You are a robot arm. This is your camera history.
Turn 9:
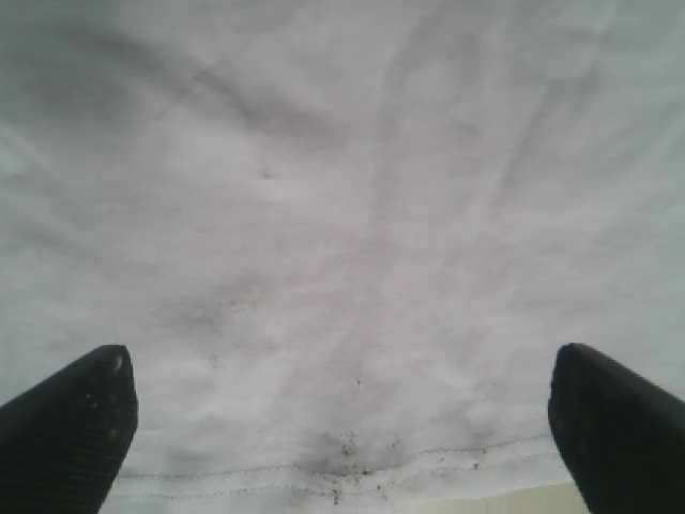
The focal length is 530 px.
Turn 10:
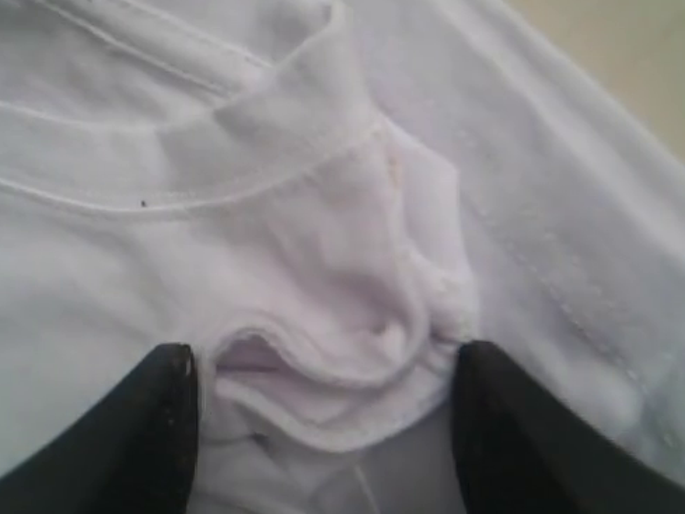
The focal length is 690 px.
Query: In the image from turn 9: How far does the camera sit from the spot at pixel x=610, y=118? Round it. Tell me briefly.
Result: Approximately 15cm.
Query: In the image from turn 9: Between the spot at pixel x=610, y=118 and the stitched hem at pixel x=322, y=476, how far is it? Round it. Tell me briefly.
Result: ~14cm
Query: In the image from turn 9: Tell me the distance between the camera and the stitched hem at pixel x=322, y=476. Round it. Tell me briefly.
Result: About 18cm from the camera.
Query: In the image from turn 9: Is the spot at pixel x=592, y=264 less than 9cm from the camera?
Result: nope
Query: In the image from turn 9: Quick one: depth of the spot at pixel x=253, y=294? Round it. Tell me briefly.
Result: 16cm.
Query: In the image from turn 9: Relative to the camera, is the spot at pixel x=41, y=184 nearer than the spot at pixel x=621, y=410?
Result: nope
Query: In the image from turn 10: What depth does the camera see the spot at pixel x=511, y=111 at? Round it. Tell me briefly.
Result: Looks like 12cm.
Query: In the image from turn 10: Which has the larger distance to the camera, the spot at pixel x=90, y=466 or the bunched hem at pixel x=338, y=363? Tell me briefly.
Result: The bunched hem at pixel x=338, y=363, I'd say.
